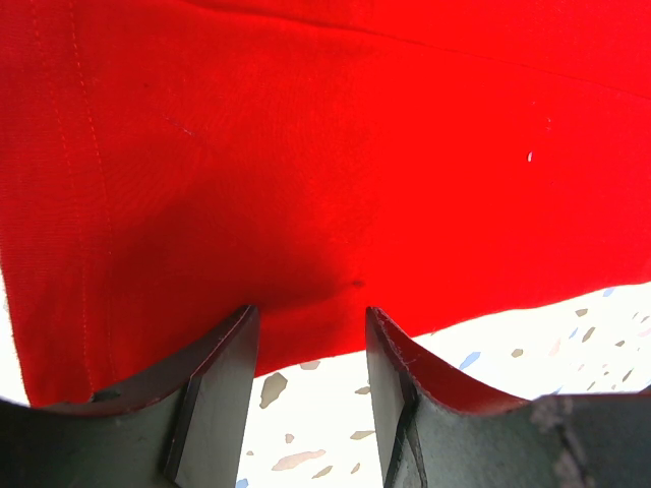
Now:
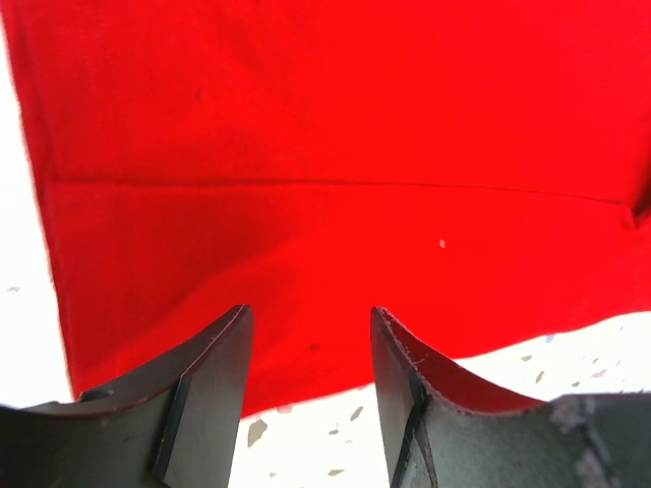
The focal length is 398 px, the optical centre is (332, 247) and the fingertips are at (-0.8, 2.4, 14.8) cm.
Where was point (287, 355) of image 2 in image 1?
[319, 295]
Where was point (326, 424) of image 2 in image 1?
[354, 381]
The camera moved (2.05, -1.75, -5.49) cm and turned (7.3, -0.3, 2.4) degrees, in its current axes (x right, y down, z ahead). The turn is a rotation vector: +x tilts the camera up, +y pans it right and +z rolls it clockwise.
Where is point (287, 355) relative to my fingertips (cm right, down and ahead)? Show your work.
Match in image 1: (319, 295)
Lens distortion: small
Without the rotation = (319, 295) rotated by (-7.3, 0.3, -2.4) degrees = (324, 348)
Parallax in x = 324 - 287 = 37 px
Pixels from centre = 324 - 332 = -8 px
Depth = (focal length * move right - pixels from centre * move ahead) / parallax = (398 * 2.05 - (-8) * (-5.49)) / 37 = (815.9 - 43.92) / 37 = 771.98 / 37 = 20.9 cm
Right of the camera = (x - centre x) * depth / focal length = (287 - 332) * 20.9 / 398 = -2.4 cm
Down from the camera = (y - centre y) * depth / focal length = (355 - 247) * 20.9 / 398 = 5.7 cm
Offset = (right, down, depth) - fingertips = (-2.4, 5.7, 20.9) - (-0.8, 2.4, 14.8) = (-1.6, 3.3, 6.1) cm
If I closed now, would that point be between the fingertips? no
